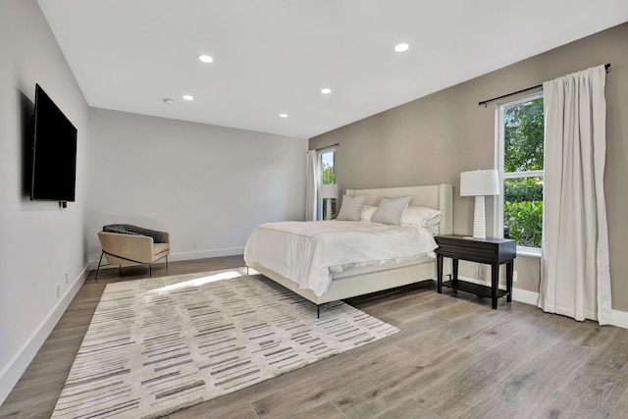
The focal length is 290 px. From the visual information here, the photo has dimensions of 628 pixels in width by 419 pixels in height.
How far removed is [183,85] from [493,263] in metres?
4.27

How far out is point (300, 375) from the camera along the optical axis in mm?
1825

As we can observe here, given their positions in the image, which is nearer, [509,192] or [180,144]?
[509,192]

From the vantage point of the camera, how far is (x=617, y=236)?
255 centimetres

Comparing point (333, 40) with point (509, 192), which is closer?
point (333, 40)

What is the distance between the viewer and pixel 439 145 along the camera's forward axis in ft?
13.2

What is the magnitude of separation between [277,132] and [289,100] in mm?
2039

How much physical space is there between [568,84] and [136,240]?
546 centimetres

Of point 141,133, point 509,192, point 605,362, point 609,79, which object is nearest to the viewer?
point 605,362

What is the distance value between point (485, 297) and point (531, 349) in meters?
1.19

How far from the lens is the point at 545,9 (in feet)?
7.54

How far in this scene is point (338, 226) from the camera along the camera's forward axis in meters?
3.77

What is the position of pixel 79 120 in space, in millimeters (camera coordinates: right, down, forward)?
(-3155, -1204, 3854)

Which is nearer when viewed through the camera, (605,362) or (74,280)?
(605,362)

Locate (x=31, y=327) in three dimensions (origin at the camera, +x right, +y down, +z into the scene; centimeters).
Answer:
(-199, 83, 202)

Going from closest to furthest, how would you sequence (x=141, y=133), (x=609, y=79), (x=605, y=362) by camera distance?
(x=605, y=362) → (x=609, y=79) → (x=141, y=133)

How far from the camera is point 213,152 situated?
568 cm

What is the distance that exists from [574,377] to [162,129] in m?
6.08

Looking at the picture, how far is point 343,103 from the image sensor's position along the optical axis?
177 inches

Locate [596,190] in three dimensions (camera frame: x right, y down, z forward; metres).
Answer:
(2.55, -0.17, 2.58)

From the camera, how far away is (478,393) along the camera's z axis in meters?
1.64

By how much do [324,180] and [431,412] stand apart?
5414 mm

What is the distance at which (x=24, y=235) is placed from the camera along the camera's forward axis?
190 centimetres
